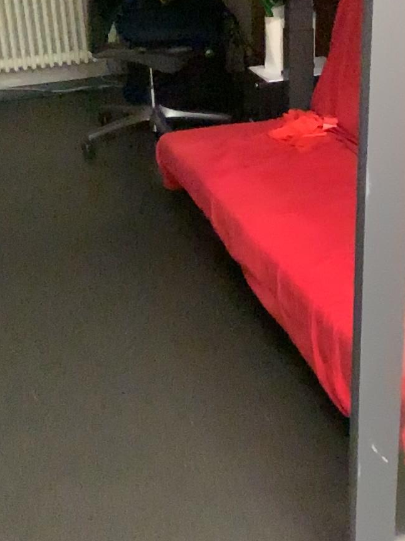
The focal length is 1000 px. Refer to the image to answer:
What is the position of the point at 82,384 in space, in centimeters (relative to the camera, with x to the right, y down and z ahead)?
(-32, 31, 267)

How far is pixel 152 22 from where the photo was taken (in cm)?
438

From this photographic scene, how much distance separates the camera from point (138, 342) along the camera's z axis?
2.86 metres

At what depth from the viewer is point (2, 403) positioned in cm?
261

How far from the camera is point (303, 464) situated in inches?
91.4

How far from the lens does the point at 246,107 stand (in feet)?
12.6

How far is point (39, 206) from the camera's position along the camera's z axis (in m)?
3.83

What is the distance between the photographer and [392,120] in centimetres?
142

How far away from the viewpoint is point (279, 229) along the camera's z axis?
2.59 m

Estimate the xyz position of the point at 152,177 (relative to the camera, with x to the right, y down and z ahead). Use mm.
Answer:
(-194, -360, 3903)

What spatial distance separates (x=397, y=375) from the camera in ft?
5.50

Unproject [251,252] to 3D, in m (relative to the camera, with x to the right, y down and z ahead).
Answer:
(0.13, -0.04, 2.56)
